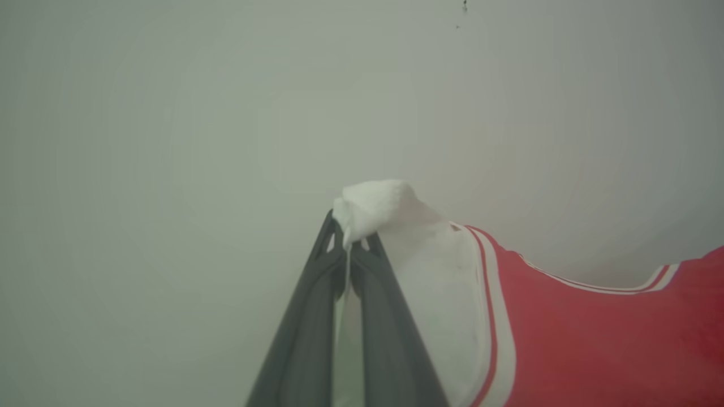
Quick one: the spot at pixel [419, 174] or the spot at pixel [637, 35], which is farther out from the camera? Answer: The spot at pixel [637, 35] sits farther back.
need distance the spot at pixel [62, 148] to the spot at pixel [173, 306]
Answer in meters. No need to be exact. Answer: They're about 0.19 meters apart.
is the camera less than 0.42 meters away from the spot at pixel [216, 33]
Reply YES or NO. Answer: YES
Length of the straight line joining the spot at pixel [216, 33] and the spot at pixel [240, 294]? Answer in meters. No need to be exact. Answer: About 0.27 meters.
